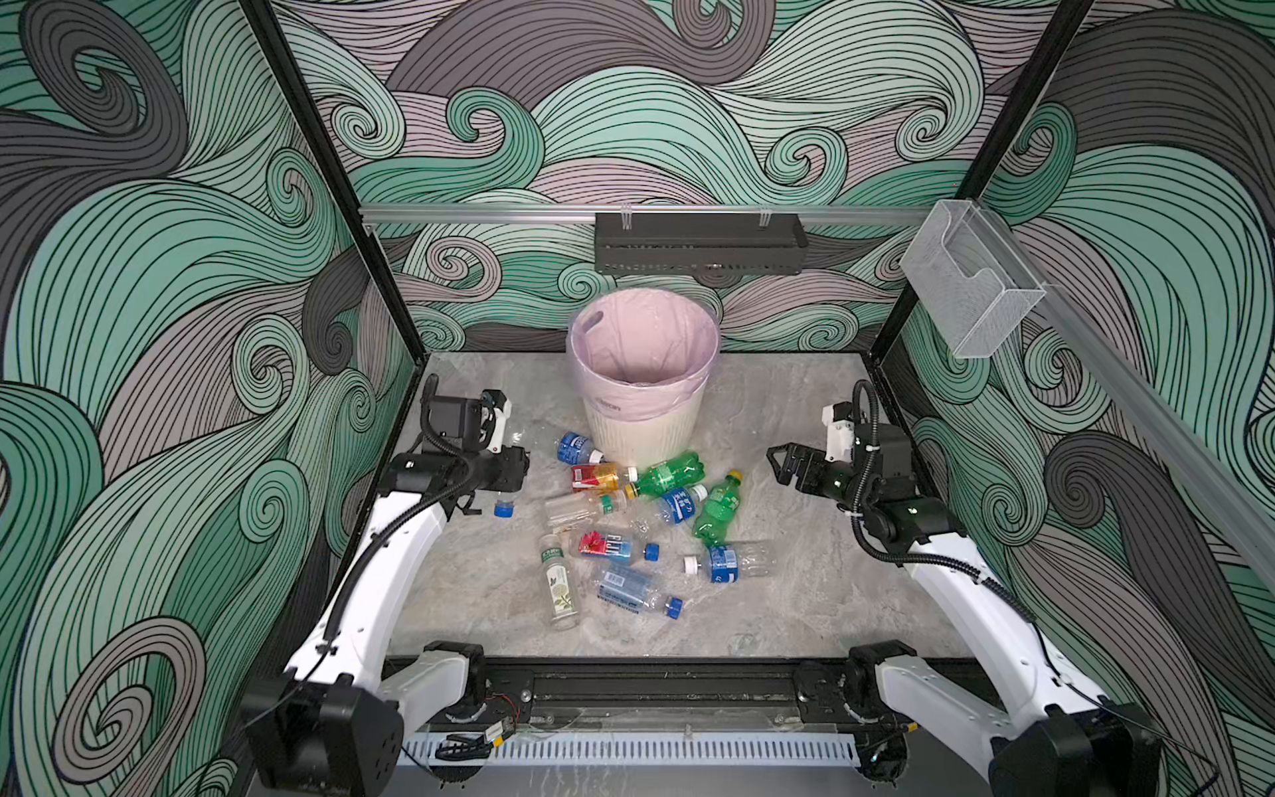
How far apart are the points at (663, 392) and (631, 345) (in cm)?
27.6
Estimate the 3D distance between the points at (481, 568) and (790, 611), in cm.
55.7
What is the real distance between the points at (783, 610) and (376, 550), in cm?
67.6
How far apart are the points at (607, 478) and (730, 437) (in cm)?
30.0
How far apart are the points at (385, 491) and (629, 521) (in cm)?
49.5
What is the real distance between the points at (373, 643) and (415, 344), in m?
0.923
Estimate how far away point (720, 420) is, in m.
1.103
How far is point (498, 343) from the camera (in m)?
1.265
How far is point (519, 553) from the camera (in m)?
0.898
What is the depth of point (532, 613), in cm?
83.5
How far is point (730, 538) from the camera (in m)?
0.921
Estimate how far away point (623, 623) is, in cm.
82.4
